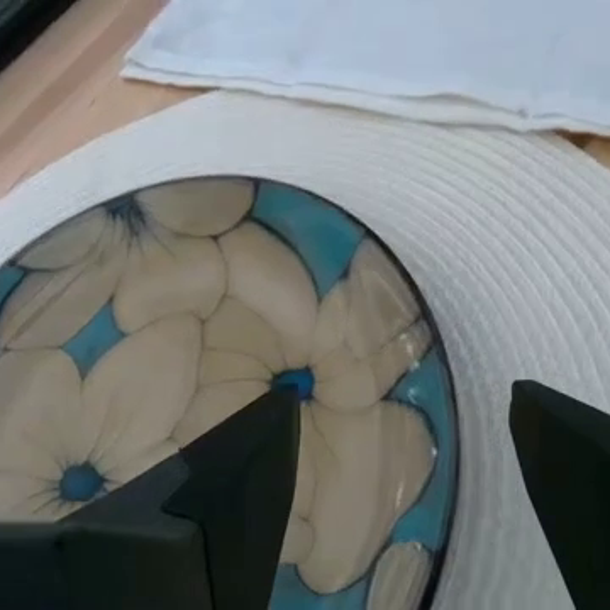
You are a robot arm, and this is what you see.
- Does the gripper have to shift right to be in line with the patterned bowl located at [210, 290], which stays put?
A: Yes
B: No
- B
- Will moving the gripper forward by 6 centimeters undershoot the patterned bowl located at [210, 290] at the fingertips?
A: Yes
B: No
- A
